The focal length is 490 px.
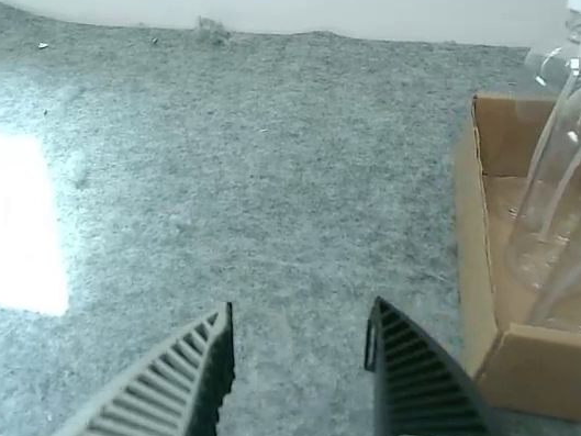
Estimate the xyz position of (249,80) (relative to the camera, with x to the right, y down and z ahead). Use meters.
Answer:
(-0.033, -0.110, 0.401)

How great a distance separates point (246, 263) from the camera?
0.26m

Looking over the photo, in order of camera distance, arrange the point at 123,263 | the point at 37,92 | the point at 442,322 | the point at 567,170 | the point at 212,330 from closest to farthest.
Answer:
the point at 212,330 < the point at 567,170 < the point at 442,322 < the point at 123,263 < the point at 37,92

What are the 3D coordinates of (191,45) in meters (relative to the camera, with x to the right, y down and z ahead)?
(-0.088, -0.154, 0.449)

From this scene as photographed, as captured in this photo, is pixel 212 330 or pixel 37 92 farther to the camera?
pixel 37 92

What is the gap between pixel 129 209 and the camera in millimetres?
300

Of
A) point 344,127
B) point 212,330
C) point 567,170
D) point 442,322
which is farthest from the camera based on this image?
point 344,127

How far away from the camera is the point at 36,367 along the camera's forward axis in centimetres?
22.6

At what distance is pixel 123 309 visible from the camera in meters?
0.25

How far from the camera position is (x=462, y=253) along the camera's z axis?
24.3 cm

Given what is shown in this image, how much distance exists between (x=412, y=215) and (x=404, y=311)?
67mm

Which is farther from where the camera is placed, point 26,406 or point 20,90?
point 20,90

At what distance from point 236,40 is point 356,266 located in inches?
11.08

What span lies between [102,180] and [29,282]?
0.09 metres

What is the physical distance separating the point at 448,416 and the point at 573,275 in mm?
109

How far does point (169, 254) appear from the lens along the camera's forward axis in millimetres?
271

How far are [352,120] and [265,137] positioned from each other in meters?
0.06

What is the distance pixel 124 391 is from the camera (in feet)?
0.30

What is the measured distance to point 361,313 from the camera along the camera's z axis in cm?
23.7

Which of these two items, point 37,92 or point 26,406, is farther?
point 37,92

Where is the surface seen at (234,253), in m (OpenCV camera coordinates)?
(-0.031, 0.019, 0.269)

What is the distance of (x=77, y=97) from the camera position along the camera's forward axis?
1.302 feet

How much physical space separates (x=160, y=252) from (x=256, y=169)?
8.5cm
